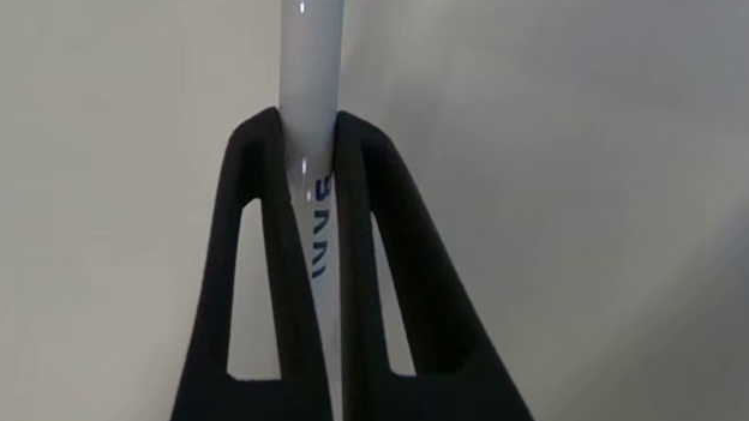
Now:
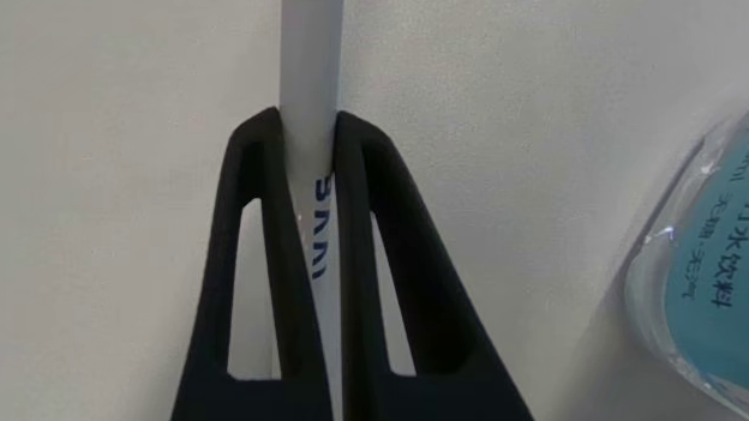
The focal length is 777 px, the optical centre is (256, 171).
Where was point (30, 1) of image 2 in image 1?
out of view
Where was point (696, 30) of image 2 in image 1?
out of view
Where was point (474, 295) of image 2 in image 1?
[734, 16]
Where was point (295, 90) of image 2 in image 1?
moved
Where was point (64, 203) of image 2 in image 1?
out of view
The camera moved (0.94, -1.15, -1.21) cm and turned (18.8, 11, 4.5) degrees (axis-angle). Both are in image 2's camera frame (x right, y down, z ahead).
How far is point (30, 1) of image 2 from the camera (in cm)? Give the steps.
Same point in image 1: out of view, so can't triangulate
Depth ≈ 17.9 cm
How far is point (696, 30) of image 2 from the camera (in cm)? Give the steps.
Same point in image 1: out of view, so can't triangulate
Depth ≈ 15.7 cm
